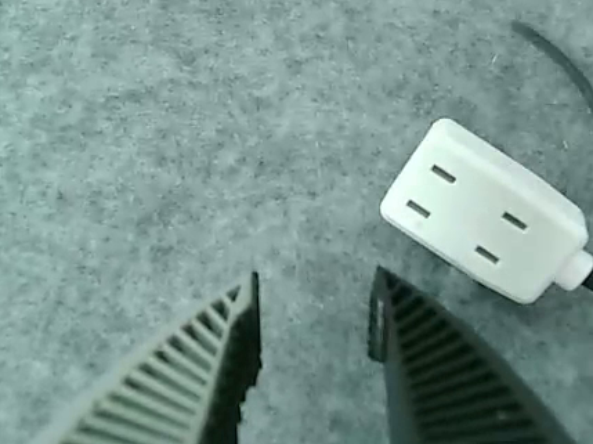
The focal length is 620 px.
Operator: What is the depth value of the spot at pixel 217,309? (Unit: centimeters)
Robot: 11.4 cm
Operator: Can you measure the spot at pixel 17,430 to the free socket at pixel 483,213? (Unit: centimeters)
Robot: 13.3 cm
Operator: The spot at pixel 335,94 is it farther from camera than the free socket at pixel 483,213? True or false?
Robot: true
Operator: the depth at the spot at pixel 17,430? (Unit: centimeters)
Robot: 16.9 cm
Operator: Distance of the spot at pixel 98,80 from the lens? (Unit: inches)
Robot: 7.9 in
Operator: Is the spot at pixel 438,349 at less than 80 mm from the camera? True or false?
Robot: false
